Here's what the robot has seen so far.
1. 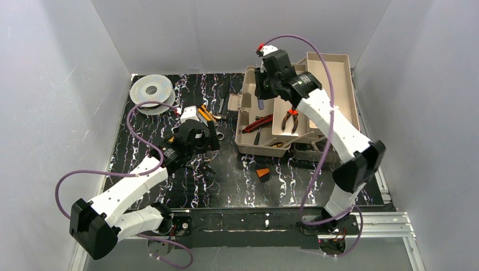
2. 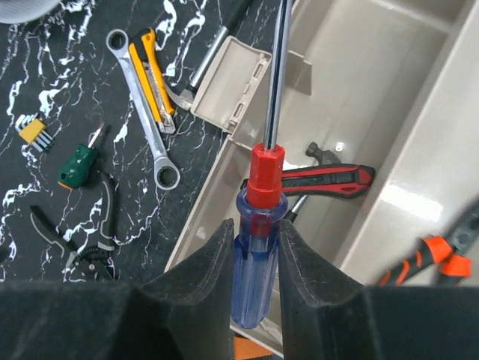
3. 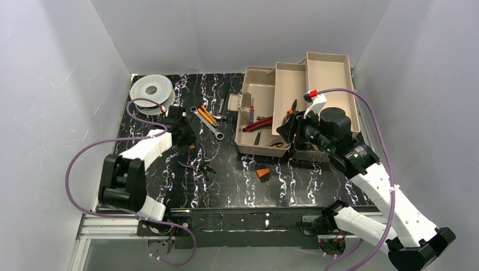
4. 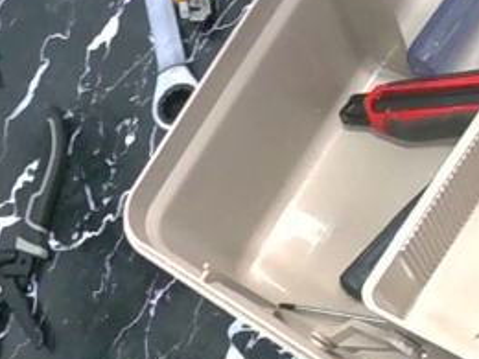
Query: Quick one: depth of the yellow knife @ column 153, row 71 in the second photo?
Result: about 434 millimeters
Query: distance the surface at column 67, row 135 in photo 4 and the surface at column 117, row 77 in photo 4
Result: about 49 millimeters
